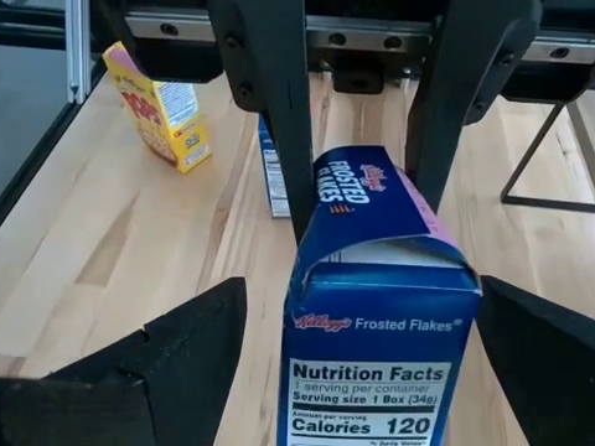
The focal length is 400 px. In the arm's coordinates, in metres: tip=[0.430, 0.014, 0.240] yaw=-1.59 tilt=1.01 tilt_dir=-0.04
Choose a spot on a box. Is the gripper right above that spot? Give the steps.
Box: at (383, 285)
Spot straight below the gripper: (364, 291)
Offset right in the image ≈ 0.000 m
Offset up in the image ≈ -0.014 m
Image right, in the arm's axes = (cos(yaw), sin(yaw)) = (cos(-1.59), sin(-1.59)) = (-0.019, -1.000)
Image up, in the arm's axes = (-sin(yaw), cos(yaw)) = (1.000, -0.019)
Move = offset right * image right + offset up * image up = 0.000 * (-0.019, -1.000) + (-0.014) * (1.000, -0.019) = (-0.014, 0.000) m
Goal = tip + move = (0.430, 0.014) + (-0.014, 0.000) = (0.416, 0.014) m
Distance to move = sqrt((-0.014)^2 + 0.000^2) = 0.014 m
Lined up (within 0.02 m)? 0.014 < 0.02, so yes
